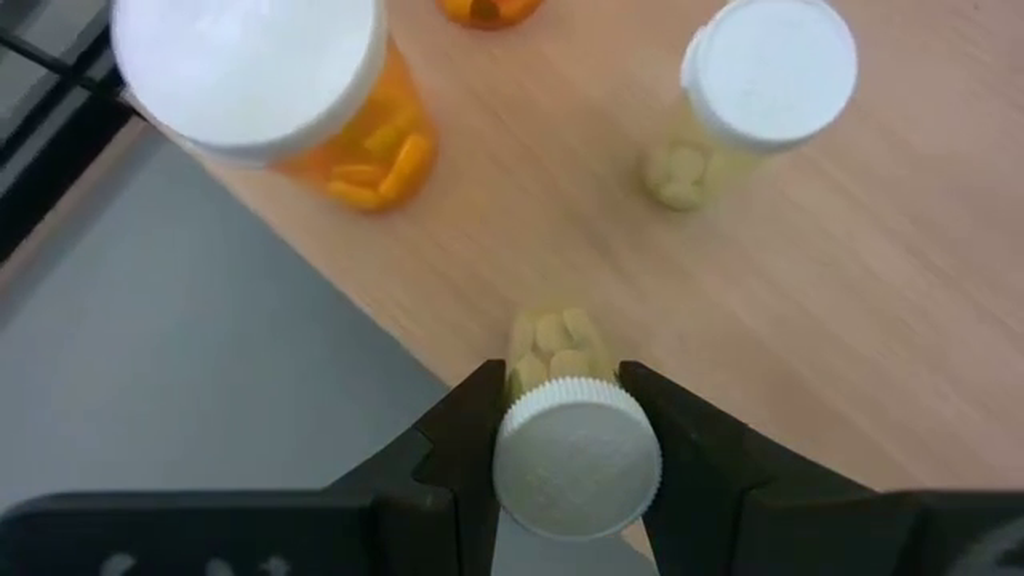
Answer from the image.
**Question:** Panning a tight window horizontally from the white cap at (578,450) toward the yellow medicine bottle at (272,77): is that a pan to the left or right?
**Answer:** Left

**Question:** Suppose a gust pushed the white cap at (578,450) leftward in the camera's view. Would that bring it nearer to the yellow medicine bottle at (272,77) side to side?
**Answer:** Yes

**Question:** A scan reads the image's pixels row by row starting from the bottom. Which does it reach first, the yellow medicine bottle at (272,77) or the white cap at (578,450)?
**Answer:** The white cap

